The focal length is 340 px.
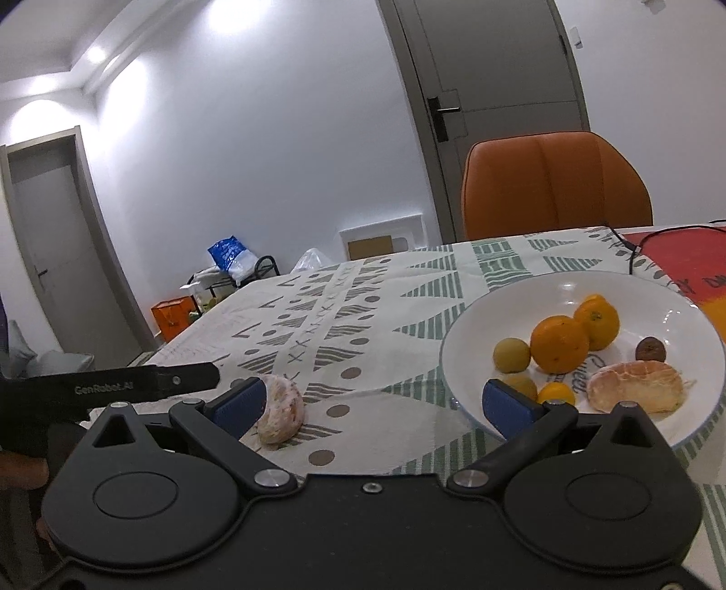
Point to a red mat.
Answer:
(680, 258)

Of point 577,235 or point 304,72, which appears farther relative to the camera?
point 304,72

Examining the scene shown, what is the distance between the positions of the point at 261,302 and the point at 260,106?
5.306 feet

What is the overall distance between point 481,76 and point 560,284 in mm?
1565

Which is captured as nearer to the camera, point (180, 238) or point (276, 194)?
point (276, 194)

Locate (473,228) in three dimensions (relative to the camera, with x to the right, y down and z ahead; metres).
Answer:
(0.212, -0.150, 0.680)

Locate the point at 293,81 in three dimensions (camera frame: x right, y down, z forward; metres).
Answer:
(-0.432, -1.193, 1.534)

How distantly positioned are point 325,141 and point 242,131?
0.532m

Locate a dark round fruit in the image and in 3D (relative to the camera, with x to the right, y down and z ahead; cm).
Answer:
[650, 350], at (19.1, 3.5, 17.3)

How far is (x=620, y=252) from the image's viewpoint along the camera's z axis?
13.83 inches

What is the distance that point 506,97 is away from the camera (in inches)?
53.47

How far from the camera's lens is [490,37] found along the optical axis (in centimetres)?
122.8

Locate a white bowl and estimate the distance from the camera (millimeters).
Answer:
(458, 345), 239 millimeters

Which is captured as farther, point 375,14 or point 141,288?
point 141,288

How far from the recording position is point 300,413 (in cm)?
25.0

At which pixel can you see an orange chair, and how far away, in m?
[556, 186], 0.696 m

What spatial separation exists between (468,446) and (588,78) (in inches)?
68.48

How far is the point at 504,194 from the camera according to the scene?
2.264 feet

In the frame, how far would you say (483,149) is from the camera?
2.317 feet

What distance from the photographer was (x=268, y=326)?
0.440 meters

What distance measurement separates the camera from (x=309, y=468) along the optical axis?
208 millimetres
